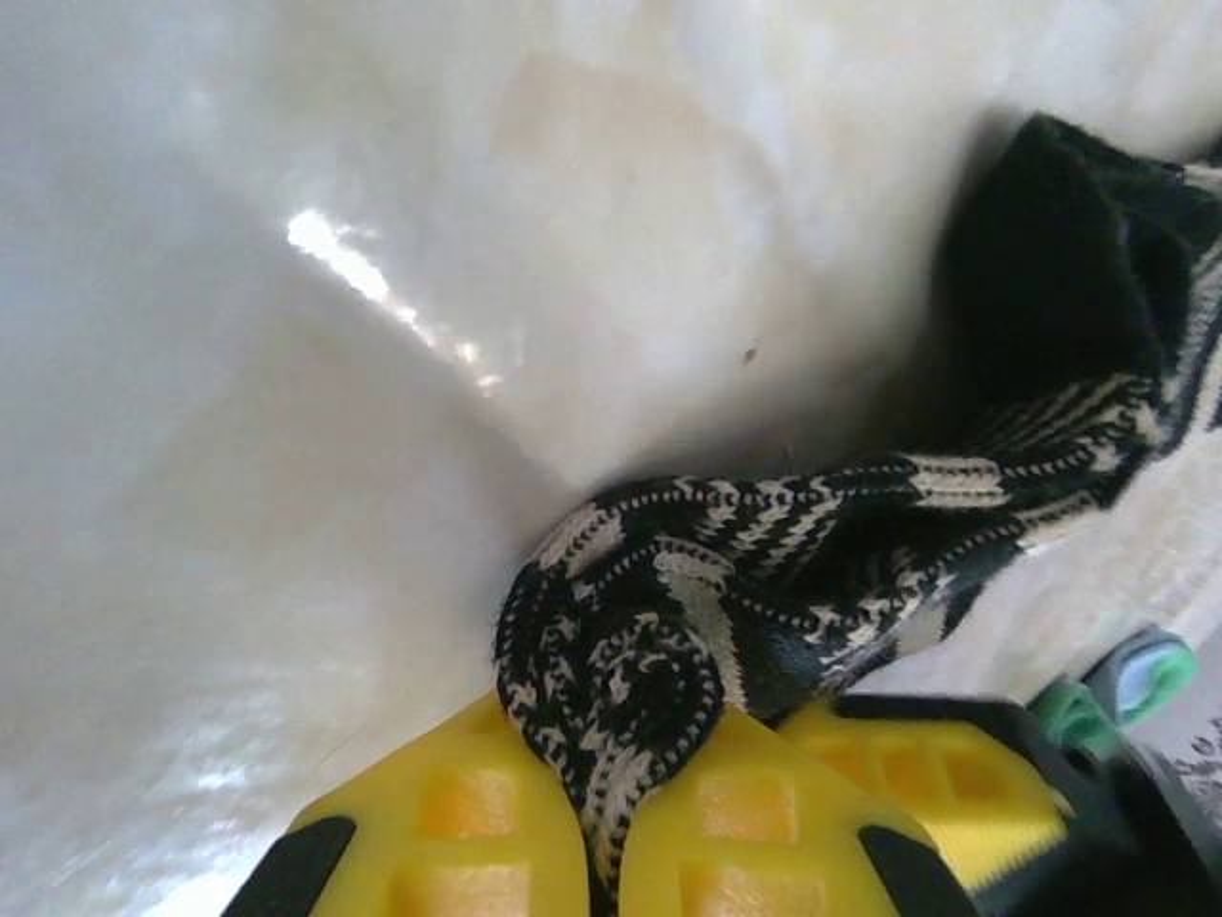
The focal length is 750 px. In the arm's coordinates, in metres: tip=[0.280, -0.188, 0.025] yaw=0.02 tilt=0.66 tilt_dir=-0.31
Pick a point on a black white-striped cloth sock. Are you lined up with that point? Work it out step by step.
Black white-striped cloth sock: pixel (684, 597)
Where the gripper would land if lowered vertically: (549, 671)
Gap right in the picture ≈ 0.010 m
Gap up in the picture ≈ 0.020 m
Picture right, in the arm's axes = (cos(yaw), sin(yaw)) = (cos(0.02), sin(0.02)) = (1.000, 0.020)
Picture up, in the arm's axes = (-sin(yaw), cos(yaw)) = (-0.020, 1.000)
Move = gap right × picture right + gap up × picture up = 0.010 × (1.000, 0.020) + 0.020 × (-0.020, 1.000) = (0.010, 0.020) m
New position = tip + move = (0.280, -0.188) + (0.010, 0.020) = (0.290, -0.168) m
Distance to move = √(0.010² + 0.020²) = 0.022 m
Lined up (within 0.02 m)? 0.022 ≥ 0.02, so no
